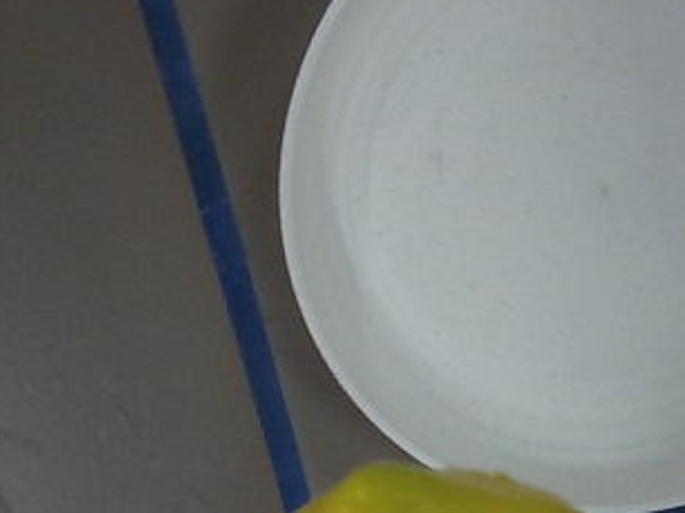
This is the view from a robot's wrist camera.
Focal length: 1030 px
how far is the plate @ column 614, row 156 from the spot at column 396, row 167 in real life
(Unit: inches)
about 2.7 in

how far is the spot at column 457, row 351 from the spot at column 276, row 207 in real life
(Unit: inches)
about 2.9 in

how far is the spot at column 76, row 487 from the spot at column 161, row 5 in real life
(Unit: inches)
about 6.1 in

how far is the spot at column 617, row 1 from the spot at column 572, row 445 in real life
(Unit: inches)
about 5.4 in

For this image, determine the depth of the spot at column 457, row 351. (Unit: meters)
about 0.326 m

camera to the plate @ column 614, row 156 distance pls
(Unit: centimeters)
about 31.9 cm

